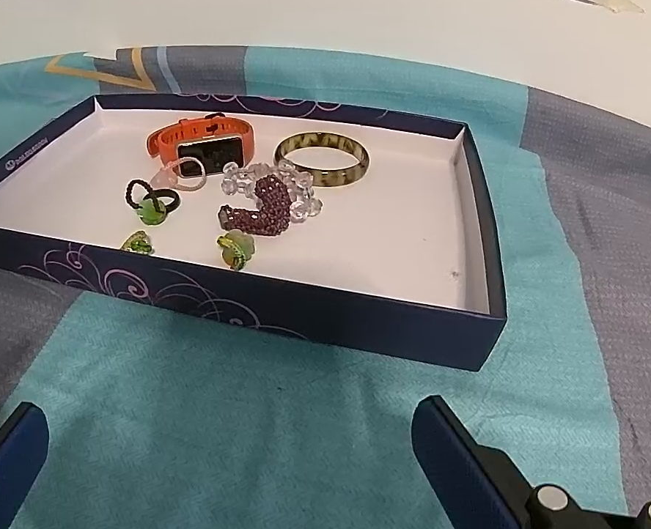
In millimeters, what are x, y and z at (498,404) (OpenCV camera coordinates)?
(71, 54, 164)

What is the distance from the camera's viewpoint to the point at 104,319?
0.18 m

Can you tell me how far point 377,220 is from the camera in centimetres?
24.9

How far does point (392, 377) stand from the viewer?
0.564ft

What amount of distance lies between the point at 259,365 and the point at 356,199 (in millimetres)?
128

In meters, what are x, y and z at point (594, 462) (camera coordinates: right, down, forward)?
(0.112, 0.075, 0.144)

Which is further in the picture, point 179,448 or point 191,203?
point 191,203

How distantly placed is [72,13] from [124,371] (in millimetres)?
427

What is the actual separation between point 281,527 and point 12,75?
55.2 cm

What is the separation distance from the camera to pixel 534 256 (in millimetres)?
238

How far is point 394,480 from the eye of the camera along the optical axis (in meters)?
0.14

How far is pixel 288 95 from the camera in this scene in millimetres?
385

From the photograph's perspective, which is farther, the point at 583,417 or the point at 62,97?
the point at 62,97

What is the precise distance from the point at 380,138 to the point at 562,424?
220 millimetres

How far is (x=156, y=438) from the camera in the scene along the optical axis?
14.3 centimetres

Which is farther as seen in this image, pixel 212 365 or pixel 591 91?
pixel 591 91

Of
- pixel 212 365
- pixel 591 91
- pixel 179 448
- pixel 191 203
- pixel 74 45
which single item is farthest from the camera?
pixel 74 45

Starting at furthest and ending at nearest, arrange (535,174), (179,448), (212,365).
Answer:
1. (535,174)
2. (212,365)
3. (179,448)

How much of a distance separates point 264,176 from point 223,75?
187 millimetres

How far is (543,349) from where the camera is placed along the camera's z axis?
18.8cm

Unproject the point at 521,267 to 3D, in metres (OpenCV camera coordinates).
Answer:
(0.108, 0.001, 0.230)

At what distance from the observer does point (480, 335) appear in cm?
16.2

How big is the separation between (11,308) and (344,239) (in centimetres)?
17.4
